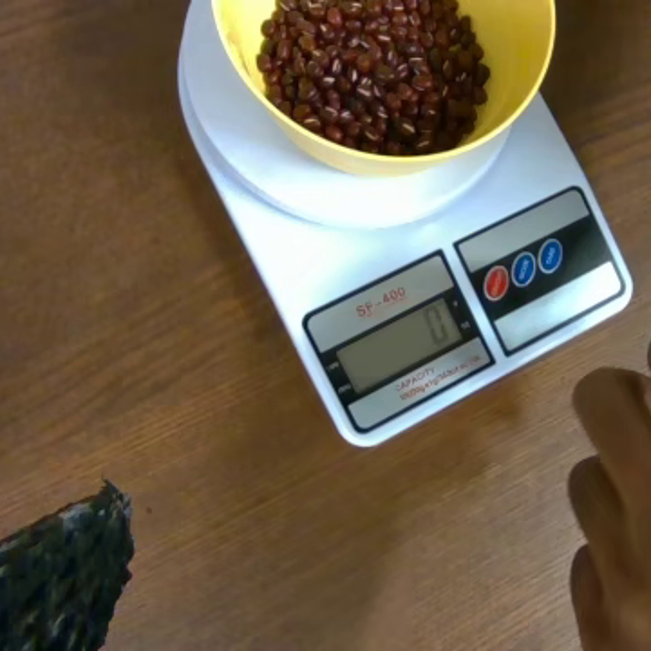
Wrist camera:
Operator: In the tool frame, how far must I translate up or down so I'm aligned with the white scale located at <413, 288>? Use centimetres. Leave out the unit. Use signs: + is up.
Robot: -2.5
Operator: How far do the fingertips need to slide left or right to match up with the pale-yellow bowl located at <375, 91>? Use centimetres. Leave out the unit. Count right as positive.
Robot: -1.4
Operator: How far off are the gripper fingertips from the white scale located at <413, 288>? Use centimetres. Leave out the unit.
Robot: 16.6
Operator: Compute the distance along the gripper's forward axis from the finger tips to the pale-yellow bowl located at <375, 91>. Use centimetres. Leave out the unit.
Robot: 17.4
